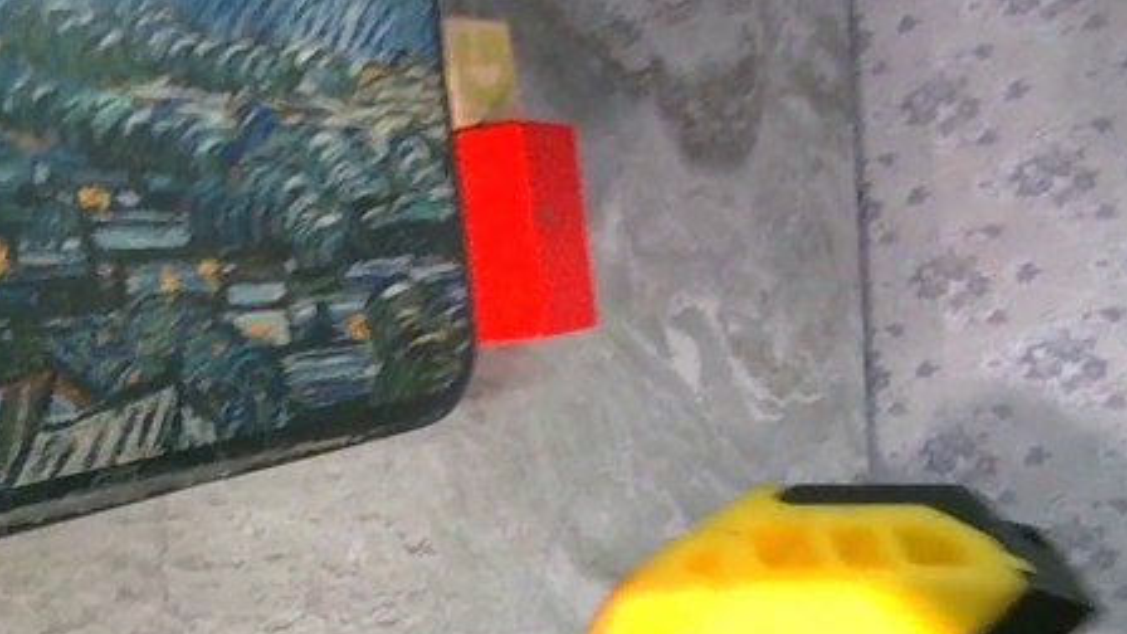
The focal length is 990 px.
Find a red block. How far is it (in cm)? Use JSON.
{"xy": [519, 164], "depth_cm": 26.6}
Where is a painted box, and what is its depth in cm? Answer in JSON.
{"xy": [94, 222], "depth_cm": 10.7}
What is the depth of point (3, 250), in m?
0.10
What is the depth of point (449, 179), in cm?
15.6
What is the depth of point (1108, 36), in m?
0.59
